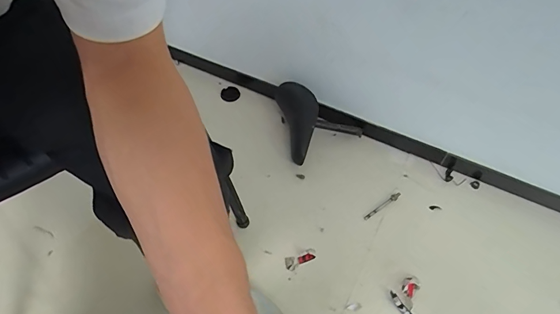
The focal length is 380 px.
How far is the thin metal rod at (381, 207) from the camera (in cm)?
87.6
